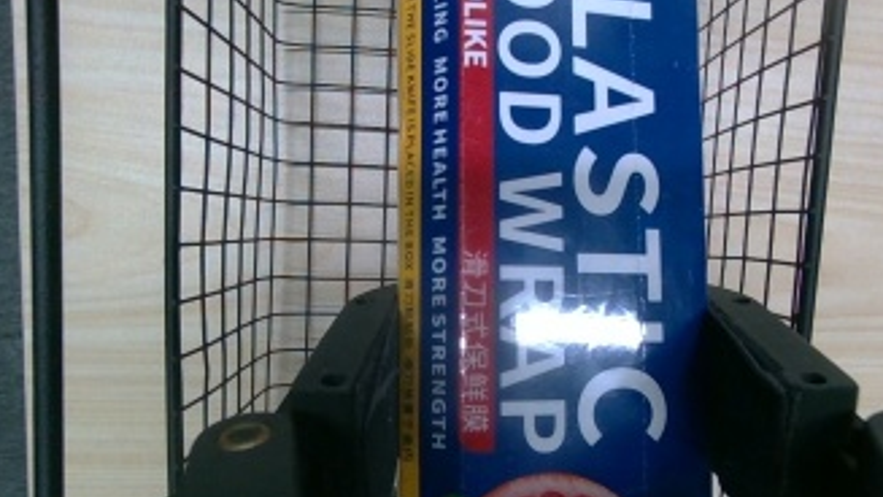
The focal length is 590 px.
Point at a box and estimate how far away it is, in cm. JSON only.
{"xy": [557, 474], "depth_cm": 8.5}
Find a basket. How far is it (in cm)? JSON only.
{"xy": [282, 33], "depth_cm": 19.4}
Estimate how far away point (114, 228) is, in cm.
19.8
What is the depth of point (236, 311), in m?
0.204
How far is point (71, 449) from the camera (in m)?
0.206
